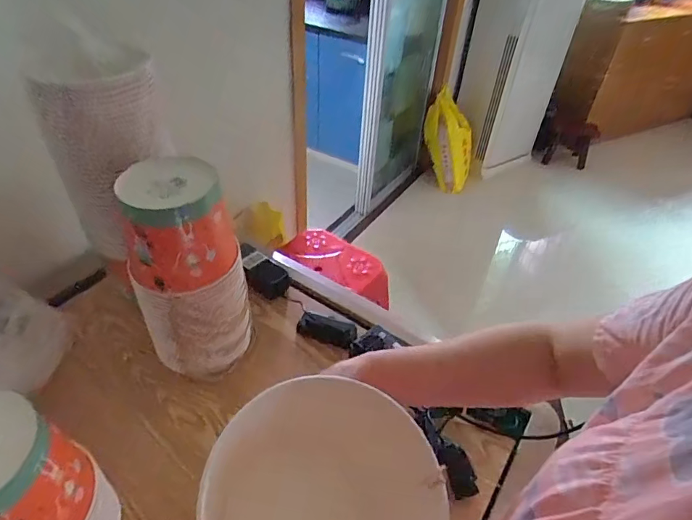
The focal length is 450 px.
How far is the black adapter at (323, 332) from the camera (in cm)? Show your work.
Edges: (298, 321), (357, 338)
True span ≈ 11.2 cm
Span in pixels = √((357 − 298)² + (338 − 321)²) = 61 px
Depth = focal length × true span / span in pixels = 450 × 11.2 / 61 = 82.6 cm
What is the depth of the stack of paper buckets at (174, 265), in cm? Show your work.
Edges: (164, 158), (206, 376)
True span ≈ 34.1 cm
Span in pixels = √((206 − 164)² + (376 − 158)²) = 222 px
Depth = focal length × true span / span in pixels = 450 × 34.1 / 222 = 69.1 cm
